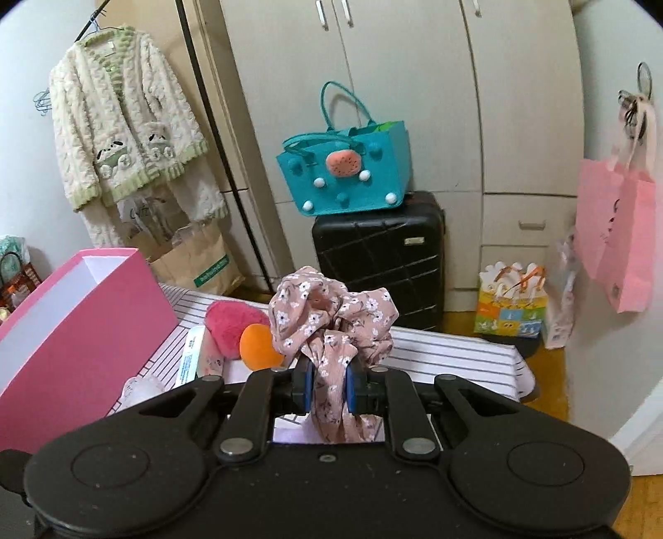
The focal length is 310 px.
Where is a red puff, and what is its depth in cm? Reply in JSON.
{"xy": [226, 319], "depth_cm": 26.9}
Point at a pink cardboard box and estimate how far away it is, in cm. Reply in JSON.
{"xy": [86, 332], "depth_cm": 22.6}
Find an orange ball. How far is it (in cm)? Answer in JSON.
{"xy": [259, 354], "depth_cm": 24.2}
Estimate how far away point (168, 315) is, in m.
0.326
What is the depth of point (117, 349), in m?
0.260
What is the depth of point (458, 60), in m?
0.585
